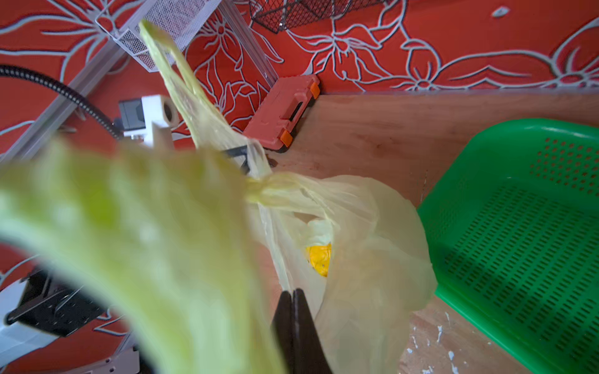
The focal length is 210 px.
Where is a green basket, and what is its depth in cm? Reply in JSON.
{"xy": [508, 212], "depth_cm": 32.9}
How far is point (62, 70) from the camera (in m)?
0.439
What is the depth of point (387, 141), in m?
0.502
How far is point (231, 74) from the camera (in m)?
0.708
